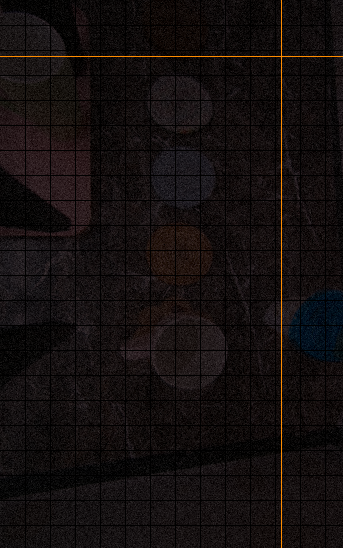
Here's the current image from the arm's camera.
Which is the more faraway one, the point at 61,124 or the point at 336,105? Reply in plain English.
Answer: The point at 336,105 is more distant.
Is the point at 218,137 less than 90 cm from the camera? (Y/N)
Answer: Y.
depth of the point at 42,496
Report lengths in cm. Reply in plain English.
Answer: It's roughly 33.1 cm from the lens.
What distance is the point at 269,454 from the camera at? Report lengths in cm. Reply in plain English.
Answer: Approximately 38.3 cm.
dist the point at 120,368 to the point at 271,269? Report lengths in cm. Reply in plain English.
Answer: The distance is about 29.7 cm.
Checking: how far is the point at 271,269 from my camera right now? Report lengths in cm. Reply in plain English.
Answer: 36.3 cm from the camera.
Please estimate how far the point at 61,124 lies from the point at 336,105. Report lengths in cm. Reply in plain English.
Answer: That's roughly 51.5 cm.
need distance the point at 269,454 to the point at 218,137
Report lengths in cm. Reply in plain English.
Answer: Just about 60.9 cm.
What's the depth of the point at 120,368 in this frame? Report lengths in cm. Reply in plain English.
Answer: Depth: 31.8 cm.
